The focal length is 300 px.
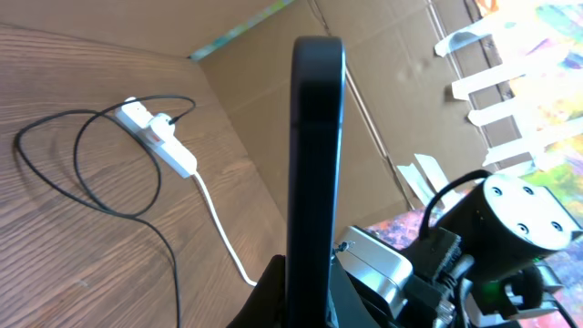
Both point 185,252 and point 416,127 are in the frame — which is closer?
point 185,252

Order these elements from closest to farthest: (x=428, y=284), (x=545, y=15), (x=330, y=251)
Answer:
1. (x=330, y=251)
2. (x=428, y=284)
3. (x=545, y=15)

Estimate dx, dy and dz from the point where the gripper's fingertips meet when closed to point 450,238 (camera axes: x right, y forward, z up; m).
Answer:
(0.085, 0.061, -0.006)

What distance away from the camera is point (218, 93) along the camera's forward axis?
1057 millimetres

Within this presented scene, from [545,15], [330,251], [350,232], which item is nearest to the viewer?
[330,251]

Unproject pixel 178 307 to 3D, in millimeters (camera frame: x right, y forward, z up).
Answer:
(-198, 510, -248)

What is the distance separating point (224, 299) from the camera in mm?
626

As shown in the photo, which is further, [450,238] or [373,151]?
[373,151]

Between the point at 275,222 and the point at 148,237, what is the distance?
1.849 feet

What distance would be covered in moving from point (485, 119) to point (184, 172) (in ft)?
3.008

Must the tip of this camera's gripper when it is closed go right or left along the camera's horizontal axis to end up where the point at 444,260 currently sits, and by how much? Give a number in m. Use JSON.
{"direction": "right", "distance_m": 0.079}

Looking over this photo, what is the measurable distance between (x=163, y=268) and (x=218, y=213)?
9.26 inches

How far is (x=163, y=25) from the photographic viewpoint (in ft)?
2.321

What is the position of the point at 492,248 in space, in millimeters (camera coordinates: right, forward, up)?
(128, 188, -54)

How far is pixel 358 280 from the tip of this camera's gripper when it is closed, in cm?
6.8

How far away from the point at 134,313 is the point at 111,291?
0.050 m

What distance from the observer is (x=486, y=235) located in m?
0.188

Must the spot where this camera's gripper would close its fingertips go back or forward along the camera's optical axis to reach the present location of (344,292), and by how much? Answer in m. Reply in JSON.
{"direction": "back", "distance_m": 0.025}

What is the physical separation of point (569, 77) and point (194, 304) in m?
1.186

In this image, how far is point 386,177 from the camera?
1036mm

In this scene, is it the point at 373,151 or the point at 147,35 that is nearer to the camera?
the point at 147,35

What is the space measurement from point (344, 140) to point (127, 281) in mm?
770

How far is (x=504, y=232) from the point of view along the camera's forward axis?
0.588ft

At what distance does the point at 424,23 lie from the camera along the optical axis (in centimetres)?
90.0

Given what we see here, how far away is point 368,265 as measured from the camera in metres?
0.152

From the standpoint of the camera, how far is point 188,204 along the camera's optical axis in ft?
2.144

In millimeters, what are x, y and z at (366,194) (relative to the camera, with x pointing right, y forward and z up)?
(266, 1063, -108)
